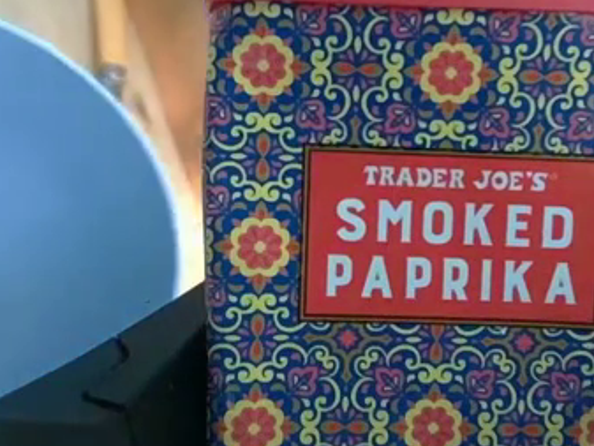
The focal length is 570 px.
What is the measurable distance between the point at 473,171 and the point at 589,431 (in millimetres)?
37

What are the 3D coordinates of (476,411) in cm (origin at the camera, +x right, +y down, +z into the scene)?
(2.3, 2.4, 7.1)

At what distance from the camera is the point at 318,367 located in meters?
0.073

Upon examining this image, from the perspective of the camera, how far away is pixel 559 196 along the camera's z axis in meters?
0.067

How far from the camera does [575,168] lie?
66 mm

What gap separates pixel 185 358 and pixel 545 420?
0.047 m

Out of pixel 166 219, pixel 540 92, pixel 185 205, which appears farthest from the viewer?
pixel 185 205

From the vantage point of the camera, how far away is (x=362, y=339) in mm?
72

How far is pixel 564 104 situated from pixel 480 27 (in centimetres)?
1.4

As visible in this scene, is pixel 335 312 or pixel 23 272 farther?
pixel 23 272

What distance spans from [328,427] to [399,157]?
0.035m

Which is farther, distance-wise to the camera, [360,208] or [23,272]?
[23,272]

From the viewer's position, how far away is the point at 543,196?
0.221 feet

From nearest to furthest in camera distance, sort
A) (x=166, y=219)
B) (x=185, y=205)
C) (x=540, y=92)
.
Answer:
(x=540, y=92)
(x=166, y=219)
(x=185, y=205)

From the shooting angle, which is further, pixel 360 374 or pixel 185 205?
pixel 185 205

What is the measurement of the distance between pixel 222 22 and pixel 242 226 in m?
0.025

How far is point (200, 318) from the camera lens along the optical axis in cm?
8.4

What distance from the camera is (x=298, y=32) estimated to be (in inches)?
2.70

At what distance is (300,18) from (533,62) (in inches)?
1.12

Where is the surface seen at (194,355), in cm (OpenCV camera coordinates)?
(-1.3, 1.7, 7.9)

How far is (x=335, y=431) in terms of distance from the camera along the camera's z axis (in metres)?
0.073

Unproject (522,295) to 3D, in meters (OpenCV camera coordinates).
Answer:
(0.028, 0.009, 0.069)

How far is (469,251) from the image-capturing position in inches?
2.73
